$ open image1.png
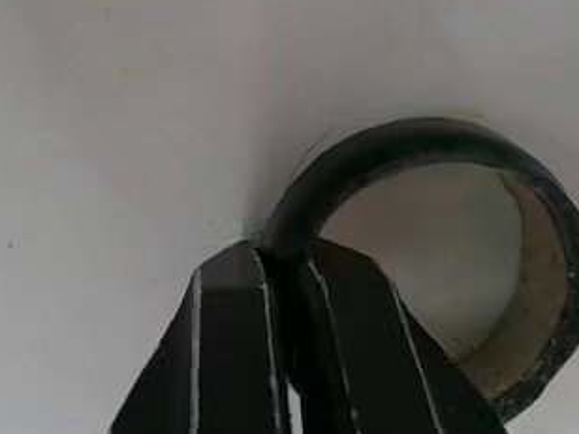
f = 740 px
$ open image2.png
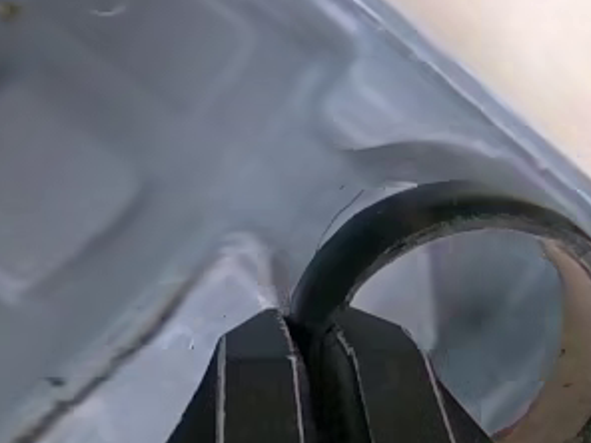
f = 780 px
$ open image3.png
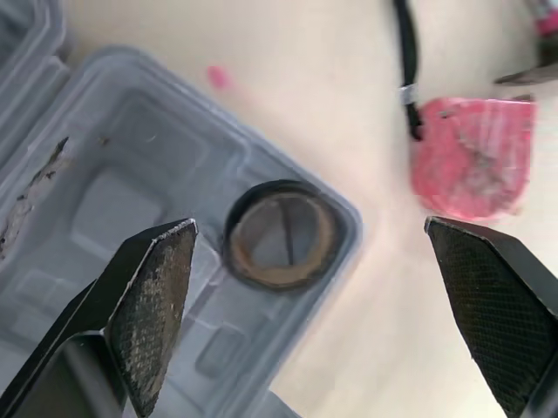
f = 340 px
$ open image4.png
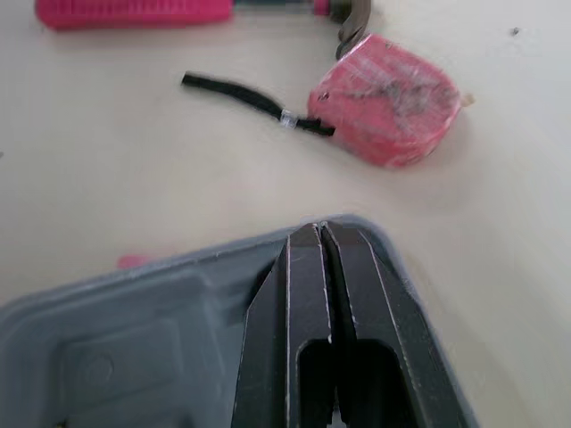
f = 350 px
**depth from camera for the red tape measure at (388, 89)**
144 millimeters

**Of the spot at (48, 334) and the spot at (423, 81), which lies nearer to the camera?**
the spot at (48, 334)

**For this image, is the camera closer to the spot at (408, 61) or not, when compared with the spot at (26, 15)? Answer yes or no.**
yes

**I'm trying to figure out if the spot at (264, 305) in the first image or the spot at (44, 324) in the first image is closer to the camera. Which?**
the spot at (264, 305) in the first image

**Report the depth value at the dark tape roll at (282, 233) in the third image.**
134 millimeters

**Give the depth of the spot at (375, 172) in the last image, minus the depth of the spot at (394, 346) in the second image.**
57 millimeters

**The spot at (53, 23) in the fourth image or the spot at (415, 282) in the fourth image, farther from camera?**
the spot at (53, 23) in the fourth image

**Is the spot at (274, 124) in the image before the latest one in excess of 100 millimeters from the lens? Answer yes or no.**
yes

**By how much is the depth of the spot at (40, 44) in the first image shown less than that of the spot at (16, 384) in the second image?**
30 millimeters

